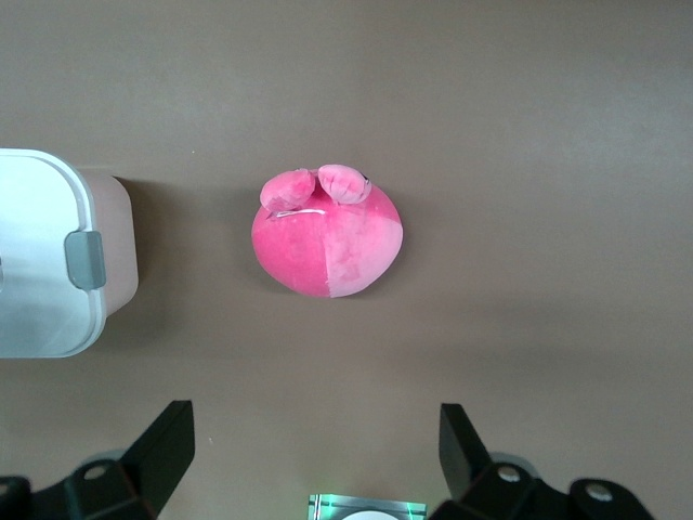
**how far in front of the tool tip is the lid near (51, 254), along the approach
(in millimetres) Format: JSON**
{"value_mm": 295}

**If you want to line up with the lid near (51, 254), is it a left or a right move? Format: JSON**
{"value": "left"}

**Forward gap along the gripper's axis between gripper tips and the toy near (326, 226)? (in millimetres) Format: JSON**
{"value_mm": 305}

